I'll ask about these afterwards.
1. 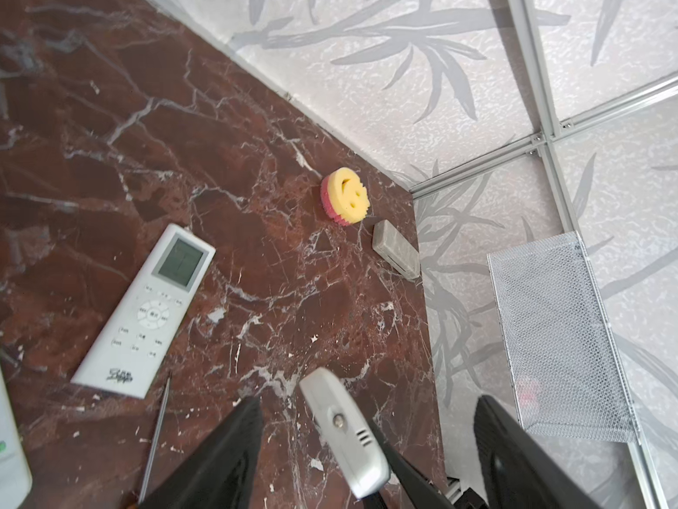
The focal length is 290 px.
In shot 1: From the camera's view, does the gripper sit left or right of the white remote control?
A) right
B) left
A
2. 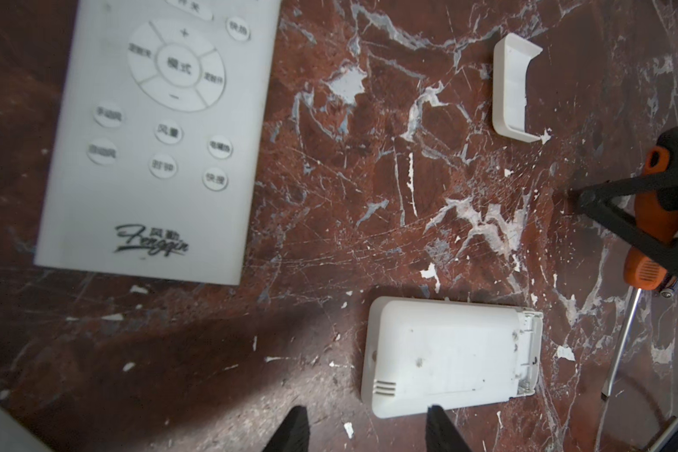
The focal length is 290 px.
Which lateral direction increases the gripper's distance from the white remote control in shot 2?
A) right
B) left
B
